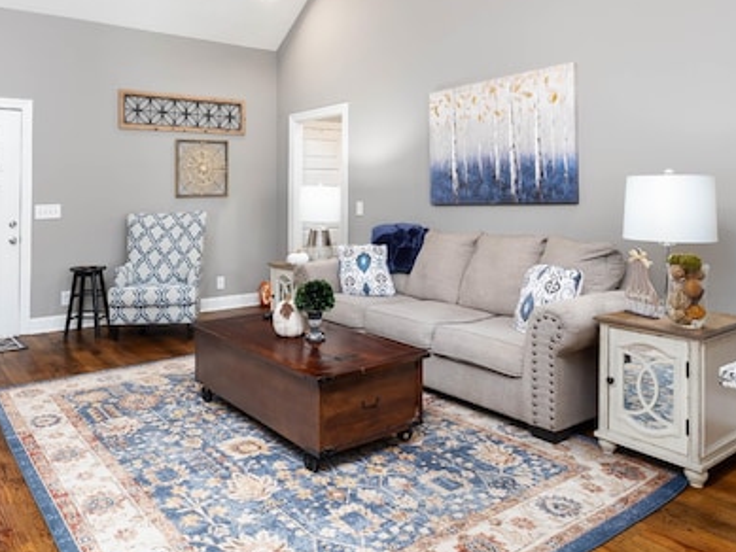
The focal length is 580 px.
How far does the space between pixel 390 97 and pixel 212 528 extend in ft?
12.5

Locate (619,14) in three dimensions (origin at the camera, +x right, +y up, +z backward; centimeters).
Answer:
(146, 155, -350)

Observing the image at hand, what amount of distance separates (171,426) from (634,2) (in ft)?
11.4

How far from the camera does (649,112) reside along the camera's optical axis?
3.46 metres

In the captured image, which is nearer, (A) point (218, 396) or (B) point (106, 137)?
(A) point (218, 396)

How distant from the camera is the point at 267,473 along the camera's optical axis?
2.55 meters

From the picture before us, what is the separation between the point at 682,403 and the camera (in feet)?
8.85

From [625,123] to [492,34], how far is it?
1.18m

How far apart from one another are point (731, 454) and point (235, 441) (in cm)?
221

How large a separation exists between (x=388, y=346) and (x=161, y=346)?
2345mm

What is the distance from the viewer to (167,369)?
3920 mm

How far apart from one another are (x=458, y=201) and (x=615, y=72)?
137 centimetres

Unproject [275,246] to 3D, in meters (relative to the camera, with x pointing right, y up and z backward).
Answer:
(-1.06, 0.34, -6.42)

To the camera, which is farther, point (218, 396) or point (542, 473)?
point (218, 396)

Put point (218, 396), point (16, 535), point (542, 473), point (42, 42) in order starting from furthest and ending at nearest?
1. point (42, 42)
2. point (218, 396)
3. point (542, 473)
4. point (16, 535)

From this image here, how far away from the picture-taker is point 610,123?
3.63 m

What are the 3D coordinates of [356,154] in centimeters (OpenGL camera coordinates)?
(-12, 114, -535)

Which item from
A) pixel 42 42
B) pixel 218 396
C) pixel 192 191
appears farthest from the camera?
pixel 192 191

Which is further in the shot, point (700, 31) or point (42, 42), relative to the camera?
point (42, 42)

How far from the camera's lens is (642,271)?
2.99 metres

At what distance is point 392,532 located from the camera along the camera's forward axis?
218 cm

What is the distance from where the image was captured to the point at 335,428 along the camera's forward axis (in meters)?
2.58

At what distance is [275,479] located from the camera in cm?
251
